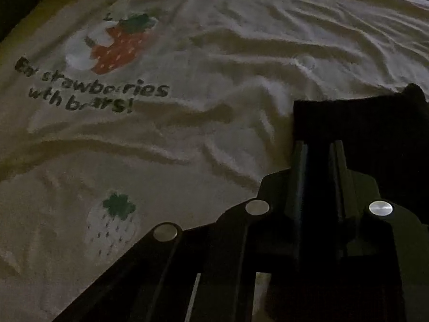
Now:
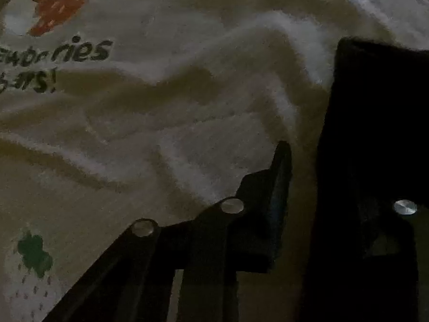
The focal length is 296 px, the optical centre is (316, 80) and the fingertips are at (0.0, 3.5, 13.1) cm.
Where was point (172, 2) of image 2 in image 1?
[202, 65]
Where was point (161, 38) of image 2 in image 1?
[199, 86]
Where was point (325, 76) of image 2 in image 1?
[287, 111]
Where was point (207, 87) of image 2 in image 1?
[228, 114]
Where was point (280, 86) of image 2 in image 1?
[265, 115]
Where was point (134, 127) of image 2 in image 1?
[189, 133]
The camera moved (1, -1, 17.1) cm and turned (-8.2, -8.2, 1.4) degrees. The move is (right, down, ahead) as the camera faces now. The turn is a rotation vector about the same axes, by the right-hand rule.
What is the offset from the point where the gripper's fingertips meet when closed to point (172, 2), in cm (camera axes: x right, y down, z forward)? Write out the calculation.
Match in image 1: (202, 65)
Lens distortion: too large to triangulate
Depth ≈ 18.4 cm
Right of the camera ≈ -10.0 cm
Down from the camera ≈ -5.4 cm
From the fingertips = (right, down, depth) - fingertips = (-10.0, -5.4, 18.4) - (0.0, 3.5, 13.1) = (-10.0, -8.9, 5.3) cm
Would closing now pinch that exact spot? no
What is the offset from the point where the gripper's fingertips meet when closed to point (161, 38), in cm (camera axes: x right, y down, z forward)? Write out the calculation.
Match in image 1: (199, 86)
Lens distortion: too large to triangulate
Depth ≈ 16.6 cm
Right of the camera ≈ -9.7 cm
Down from the camera ≈ -2.6 cm
From the fingertips = (right, down, depth) - fingertips = (-9.7, -2.6, 16.6) - (0.0, 3.5, 13.1) = (-9.7, -6.1, 3.5) cm
Would closing now pinch that exact spot? no
